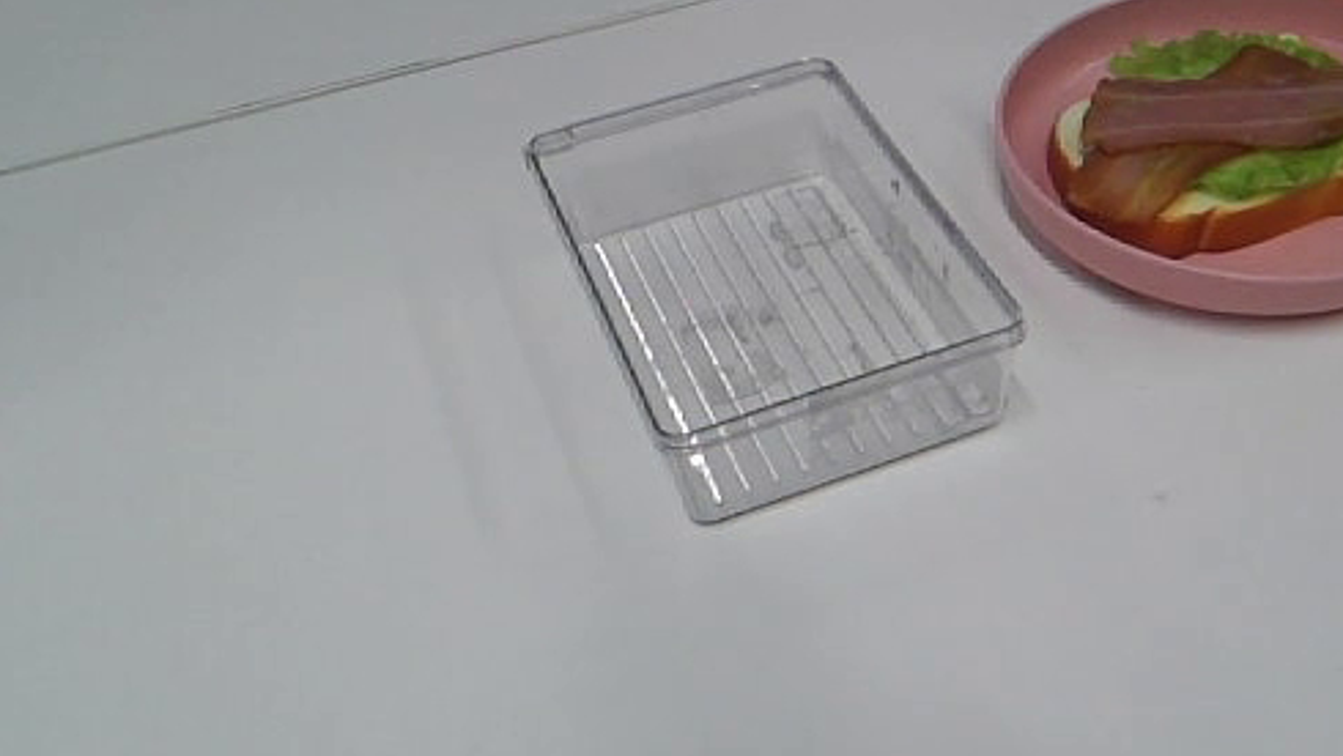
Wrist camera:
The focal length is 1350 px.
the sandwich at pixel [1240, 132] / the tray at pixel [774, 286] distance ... 0.198 m.
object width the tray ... 0.136 m.
